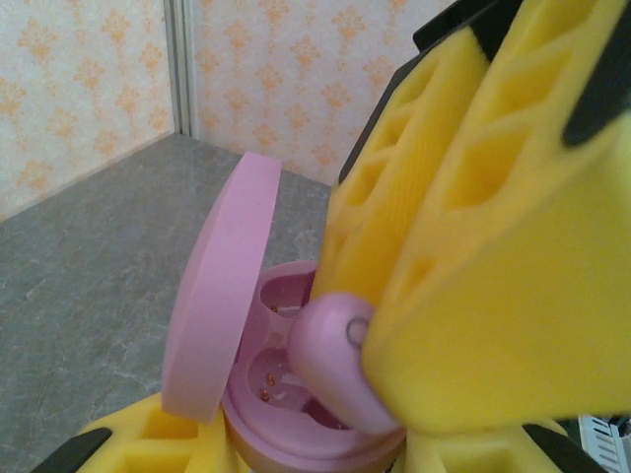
Guess how far the pink charging case at column 296, row 419 is from the lens. Report lengths in inches.
Answer: 2.6 inches
what depth is the spot at column 157, row 73 at
Report lengths in inches.
Answer: 30.5 inches
Kindly provide the distance between the pink charging case at column 296, row 419 and the spot at column 382, row 288. Report lengths in inches.
Answer: 1.1 inches
I need to know which is nearer the camera, the spot at column 622, row 210 or the spot at column 382, row 288.
Answer: The spot at column 622, row 210
Which of these two is further from the camera: the spot at column 90, row 178, the spot at column 454, row 153?
Answer: The spot at column 90, row 178
What is the distance between the camera and the spot at column 238, row 343 (inches)?
Answer: 2.0 inches
